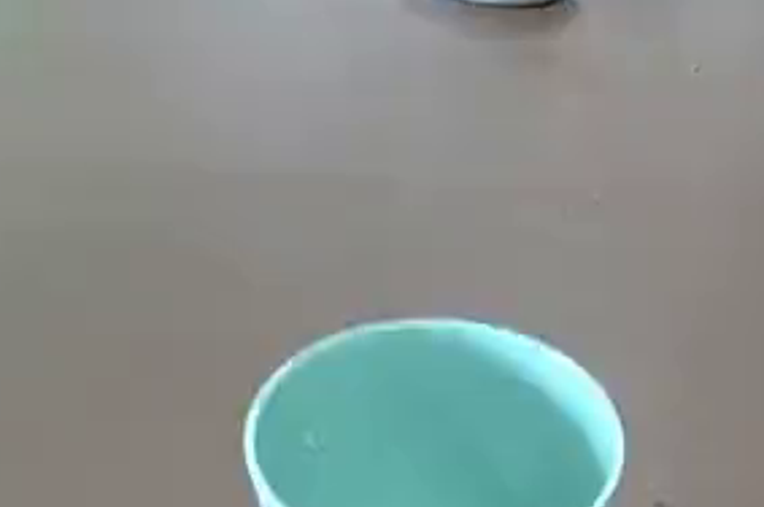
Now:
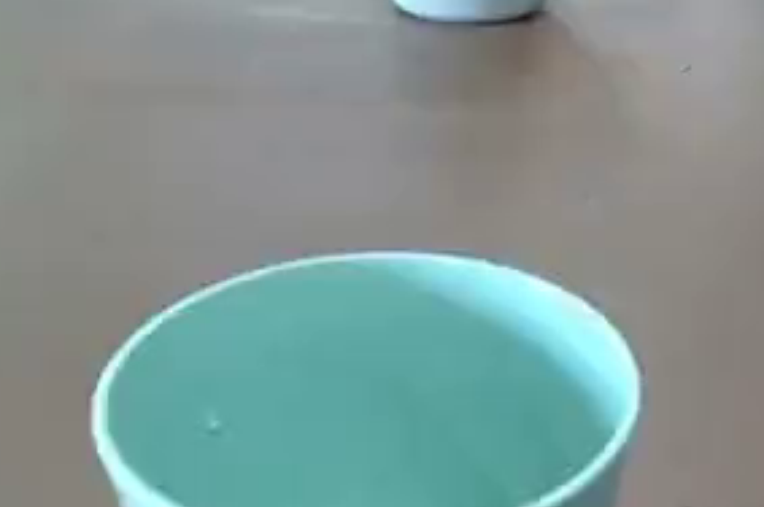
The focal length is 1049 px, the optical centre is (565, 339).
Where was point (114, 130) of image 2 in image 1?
[175, 106]
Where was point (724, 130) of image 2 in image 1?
[724, 139]
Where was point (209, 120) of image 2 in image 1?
[259, 99]
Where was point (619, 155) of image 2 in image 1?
[627, 160]
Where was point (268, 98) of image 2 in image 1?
[312, 79]
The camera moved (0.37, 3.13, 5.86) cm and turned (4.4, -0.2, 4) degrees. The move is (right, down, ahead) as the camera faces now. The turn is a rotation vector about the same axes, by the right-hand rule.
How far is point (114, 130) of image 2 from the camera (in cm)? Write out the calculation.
Match in image 1: (175, 106)
Lens distortion: small
With the camera's turn undone = (175, 106) rotated by (-4.4, 0.2, -4) degrees = (172, 217)
Shift in y = 217 - 130 = 87 px
Pixels from centre = 217 - 339 = -122 px
Depth = (focal length * move down - pixels from centre * move ahead) / shift = (1049 * 3.13 - (-122) * 5.86) / 87 = (3283.37 - (-714.92)) / 87 = 3998.29 / 87 = 46.0 cm
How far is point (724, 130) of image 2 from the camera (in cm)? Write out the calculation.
Match in image 1: (724, 139)
Lens distortion: small
With the camera's turn undone = (724, 139) rotated by (-4.4, 0.2, -4) degrees = (714, 211)
Shift in y = 211 - 130 = 81 px
Pixels from centre = 211 - 339 = -128 px
Depth = (focal length * move down - pixels from centre * move ahead) / shift = (1049 * 3.13 - (-128) * 5.86) / 81 = (3283.37 - (-750.08)) / 81 = 4033.45 / 81 = 49.8 cm
